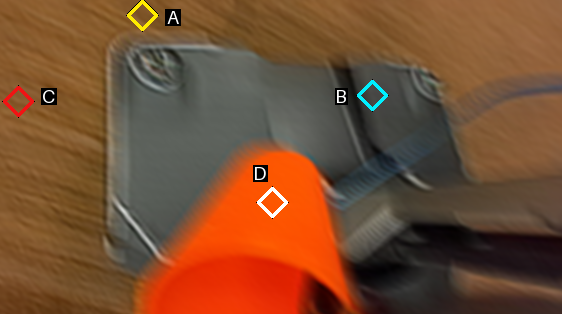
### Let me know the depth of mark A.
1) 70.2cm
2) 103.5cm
1

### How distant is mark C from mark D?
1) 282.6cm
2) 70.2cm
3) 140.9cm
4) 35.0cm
2

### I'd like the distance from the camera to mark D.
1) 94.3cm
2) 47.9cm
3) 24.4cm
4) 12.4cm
4

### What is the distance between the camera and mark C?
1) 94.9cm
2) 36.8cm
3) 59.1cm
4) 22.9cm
3

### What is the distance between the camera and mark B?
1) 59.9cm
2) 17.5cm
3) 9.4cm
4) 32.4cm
1

